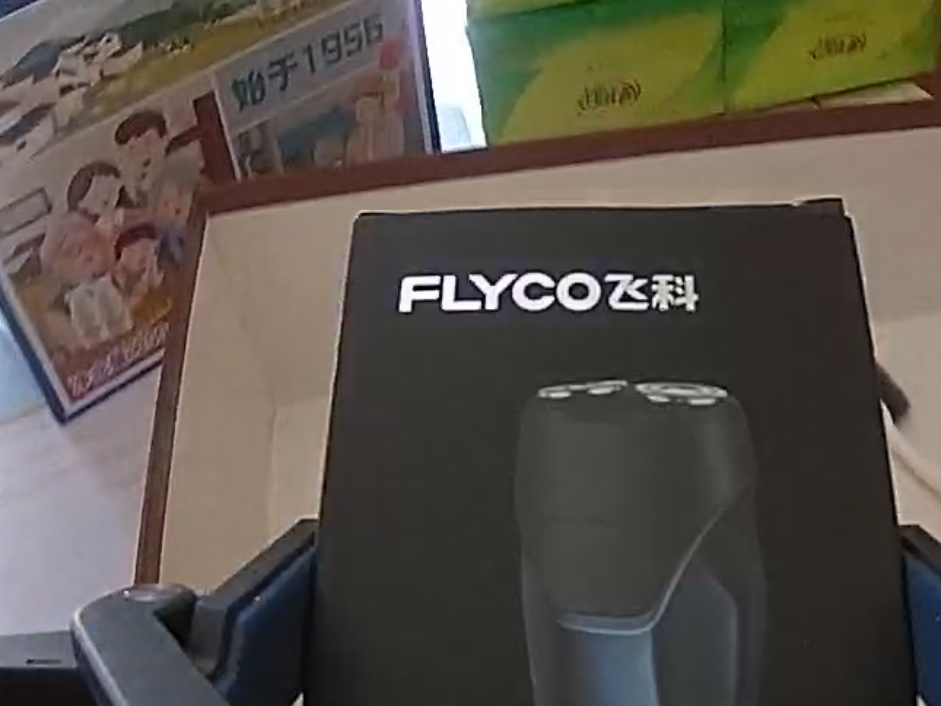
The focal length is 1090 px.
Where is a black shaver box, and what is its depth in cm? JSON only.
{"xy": [613, 541], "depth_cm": 13.4}
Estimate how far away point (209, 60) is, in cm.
40.9
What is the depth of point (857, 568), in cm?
13.4
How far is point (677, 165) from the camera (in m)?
0.396
